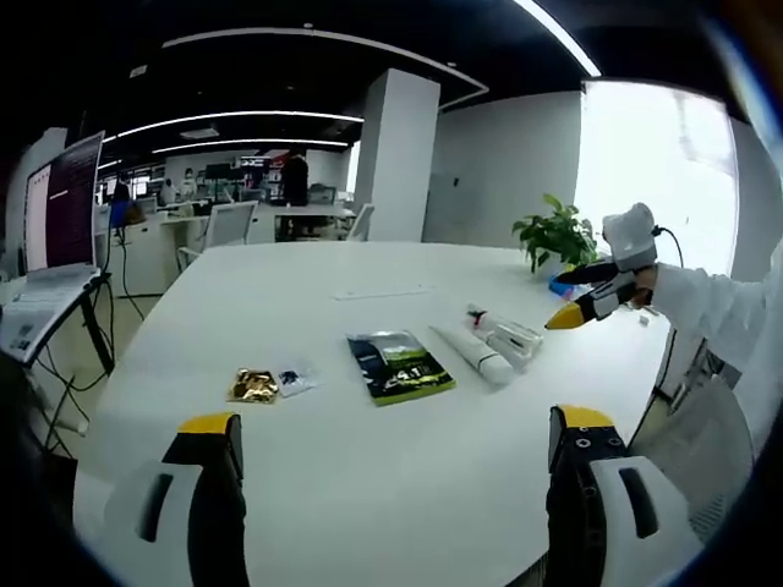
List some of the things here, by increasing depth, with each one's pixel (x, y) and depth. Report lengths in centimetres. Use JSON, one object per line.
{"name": "gold foil packet", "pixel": [248, 385], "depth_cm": 28.3}
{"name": "small white packet", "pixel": [294, 377], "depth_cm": 31.7}
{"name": "white tube", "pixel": [492, 366], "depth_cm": 35.2}
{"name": "white tube", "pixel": [483, 319], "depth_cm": 47.5}
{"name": "blue object", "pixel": [563, 290], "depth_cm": 77.8}
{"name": "green potted plant", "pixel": [563, 234], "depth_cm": 85.4}
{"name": "white office chair", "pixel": [228, 224], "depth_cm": 145.3}
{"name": "white office chair", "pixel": [360, 230], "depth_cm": 212.9}
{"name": "computer monitor", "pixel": [219, 171], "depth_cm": 355.1}
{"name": "computer monitor", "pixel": [318, 193], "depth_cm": 367.0}

